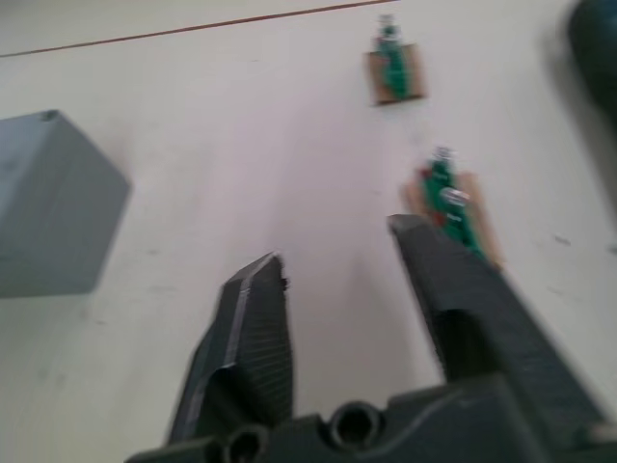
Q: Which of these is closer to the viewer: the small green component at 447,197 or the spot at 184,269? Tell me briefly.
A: Looks like the small green component at 447,197.
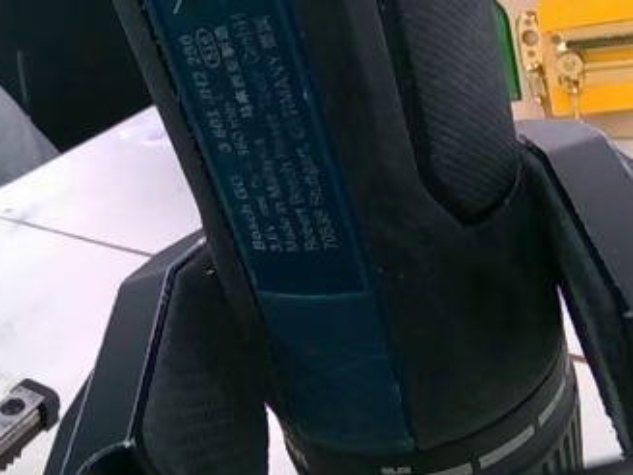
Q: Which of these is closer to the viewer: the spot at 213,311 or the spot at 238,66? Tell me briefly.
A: Looks like the spot at 238,66.
